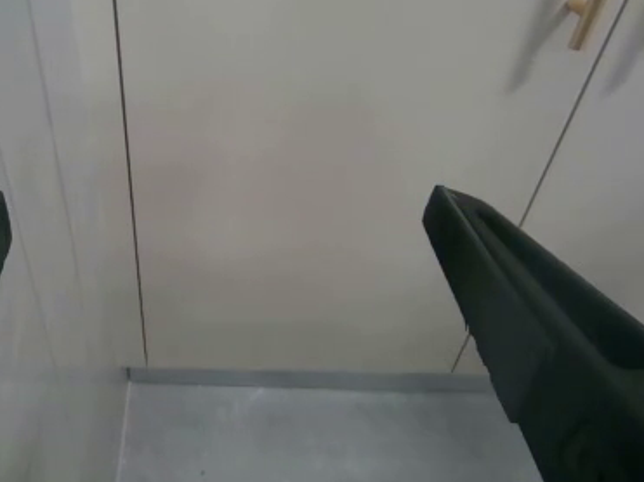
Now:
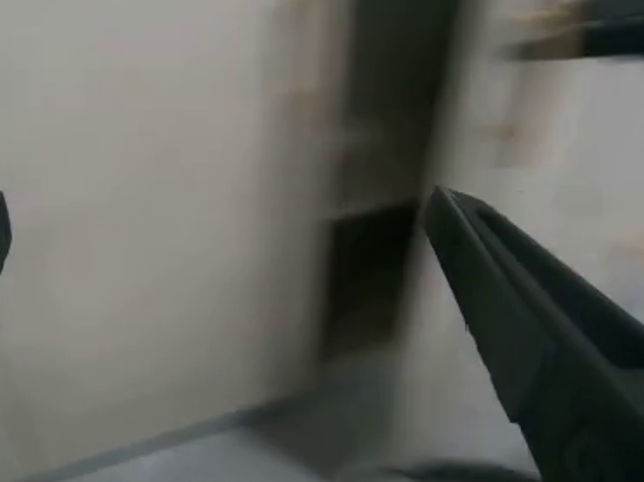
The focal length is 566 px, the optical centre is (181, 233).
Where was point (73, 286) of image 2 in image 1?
[234, 179]
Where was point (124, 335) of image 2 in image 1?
[270, 249]
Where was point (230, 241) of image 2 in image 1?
[417, 175]
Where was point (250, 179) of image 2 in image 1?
[467, 105]
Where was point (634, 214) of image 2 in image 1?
out of view
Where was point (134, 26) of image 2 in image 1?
out of view
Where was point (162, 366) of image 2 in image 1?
[299, 297]
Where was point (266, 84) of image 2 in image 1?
out of view
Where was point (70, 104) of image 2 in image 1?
out of view
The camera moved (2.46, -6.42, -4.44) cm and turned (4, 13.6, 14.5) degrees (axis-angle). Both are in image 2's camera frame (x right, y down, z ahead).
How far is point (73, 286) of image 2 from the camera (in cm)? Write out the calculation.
Match in image 1: (234, 179)
Lens distortion: small
Without the rotation = (234, 179) rotated by (-4, -13.6, -14.5) degrees = (90, 224)
Disparity in y = 224 - 286 = -62 px
Pixels from centre = 224 - 233 = -9 px
Depth = (focal length * move down - pixels from centre * move ahead) / disparity = (566 * (-6.42) - (-9) * (-4.44)) / (-62) = (-3633.72 - 39.96) / (-62) = -3673.68 / (-62) = 59.3 cm
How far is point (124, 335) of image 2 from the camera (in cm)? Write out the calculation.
Match in image 1: (270, 249)
Lens distortion: small
Without the rotation = (270, 249) rotated by (-4, -13.6, -14.5) degrees = (142, 282)
Disparity in y = 282 - 335 = -53 px
Pixels from centre = 282 - 233 = 49 px
Depth = (focal length * move down - pixels from centre * move ahead) / disparity = (566 * (-6.42) - 49 * (-4.44)) / (-53) = (-3633.72 - (-217.56)) / (-53) = -3416.16 / (-53) = 64.5 cm
